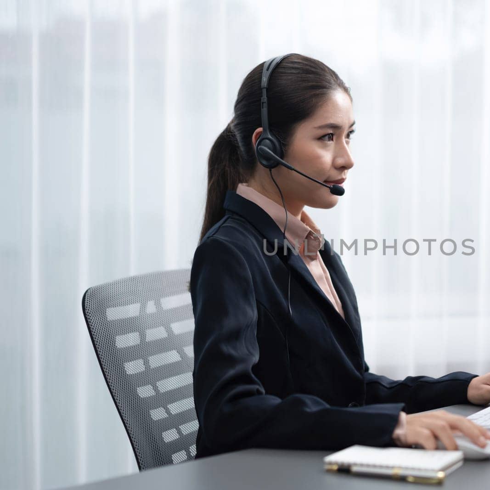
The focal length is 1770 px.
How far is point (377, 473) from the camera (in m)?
2.36
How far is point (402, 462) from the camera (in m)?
2.38
